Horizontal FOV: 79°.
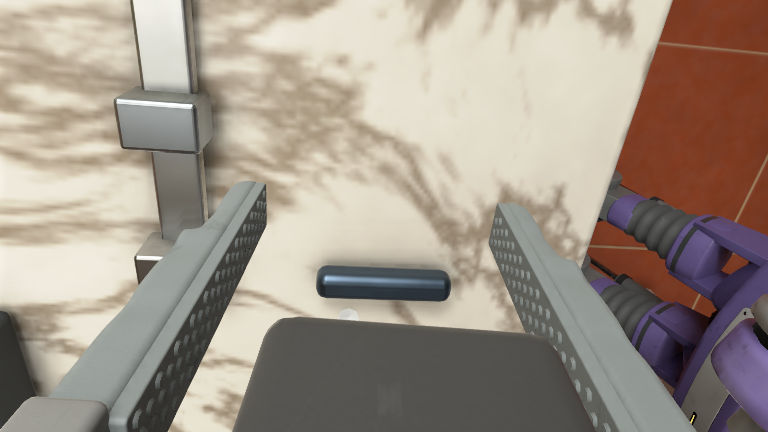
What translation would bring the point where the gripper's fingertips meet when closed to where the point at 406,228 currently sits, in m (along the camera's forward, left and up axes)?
(0.173, -0.017, -0.010)

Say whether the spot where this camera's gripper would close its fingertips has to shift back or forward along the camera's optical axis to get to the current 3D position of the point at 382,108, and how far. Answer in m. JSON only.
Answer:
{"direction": "forward", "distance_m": 0.131}

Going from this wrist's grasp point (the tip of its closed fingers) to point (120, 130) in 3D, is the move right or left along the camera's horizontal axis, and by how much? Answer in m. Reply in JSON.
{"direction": "left", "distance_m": 0.144}

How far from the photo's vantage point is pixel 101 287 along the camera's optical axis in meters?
0.345

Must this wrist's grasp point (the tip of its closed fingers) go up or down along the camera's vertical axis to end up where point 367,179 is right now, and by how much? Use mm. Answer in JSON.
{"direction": "up", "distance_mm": 24}

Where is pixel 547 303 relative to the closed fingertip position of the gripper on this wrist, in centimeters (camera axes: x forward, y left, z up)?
(-5.3, -4.1, -2.2)

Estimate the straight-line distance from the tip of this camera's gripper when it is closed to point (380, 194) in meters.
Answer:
0.159

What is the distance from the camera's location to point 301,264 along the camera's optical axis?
349 mm

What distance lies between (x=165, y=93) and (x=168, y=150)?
3.3 cm

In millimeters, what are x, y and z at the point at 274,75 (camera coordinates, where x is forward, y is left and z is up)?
(285, 66, 85)

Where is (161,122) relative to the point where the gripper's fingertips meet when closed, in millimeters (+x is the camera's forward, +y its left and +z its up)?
(91, 122, 51)

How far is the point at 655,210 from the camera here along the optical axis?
2.614 feet

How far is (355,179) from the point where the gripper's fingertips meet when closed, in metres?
0.155

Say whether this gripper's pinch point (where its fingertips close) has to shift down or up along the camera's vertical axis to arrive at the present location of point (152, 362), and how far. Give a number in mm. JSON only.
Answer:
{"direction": "down", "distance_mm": 27}

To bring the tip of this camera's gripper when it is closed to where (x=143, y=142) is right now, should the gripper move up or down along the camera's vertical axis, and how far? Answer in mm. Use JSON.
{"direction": "up", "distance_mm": 40}

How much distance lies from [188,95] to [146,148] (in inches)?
1.51

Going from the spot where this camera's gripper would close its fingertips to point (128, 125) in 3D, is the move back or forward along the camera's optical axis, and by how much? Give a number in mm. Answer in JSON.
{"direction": "forward", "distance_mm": 90}

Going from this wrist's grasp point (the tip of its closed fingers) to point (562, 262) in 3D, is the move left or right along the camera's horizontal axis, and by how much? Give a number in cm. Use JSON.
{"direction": "right", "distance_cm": 5.1}

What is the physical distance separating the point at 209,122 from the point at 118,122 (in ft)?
0.160

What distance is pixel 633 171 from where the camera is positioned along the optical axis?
1358mm
